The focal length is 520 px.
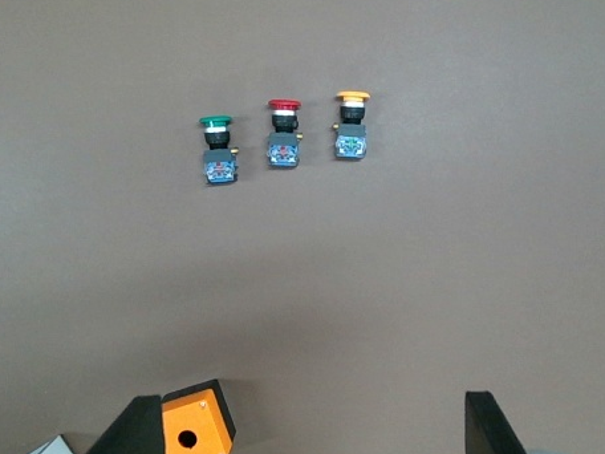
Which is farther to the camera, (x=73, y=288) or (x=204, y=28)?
(x=73, y=288)

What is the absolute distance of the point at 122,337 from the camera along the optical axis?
0.662m

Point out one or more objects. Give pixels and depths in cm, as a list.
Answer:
- orange box [194,425]: 60.3 cm

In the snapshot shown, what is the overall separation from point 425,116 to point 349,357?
31.5 centimetres

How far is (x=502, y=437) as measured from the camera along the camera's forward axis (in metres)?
0.119

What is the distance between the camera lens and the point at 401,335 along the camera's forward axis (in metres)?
0.642

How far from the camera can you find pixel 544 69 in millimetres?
597

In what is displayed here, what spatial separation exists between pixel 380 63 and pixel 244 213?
9.64 inches

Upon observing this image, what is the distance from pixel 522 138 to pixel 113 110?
498 mm

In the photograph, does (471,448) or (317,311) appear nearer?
(471,448)

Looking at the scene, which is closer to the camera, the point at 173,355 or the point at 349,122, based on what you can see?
the point at 349,122

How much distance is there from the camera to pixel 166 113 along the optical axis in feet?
2.071

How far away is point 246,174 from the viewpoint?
0.633 metres

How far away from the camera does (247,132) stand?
62.7 cm

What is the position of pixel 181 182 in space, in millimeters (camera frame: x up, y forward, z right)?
(54, 639, -146)

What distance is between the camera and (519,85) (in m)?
0.601

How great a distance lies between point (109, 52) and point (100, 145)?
0.111m

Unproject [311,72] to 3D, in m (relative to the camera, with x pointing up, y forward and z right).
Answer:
(0.186, 0.614, 0.011)
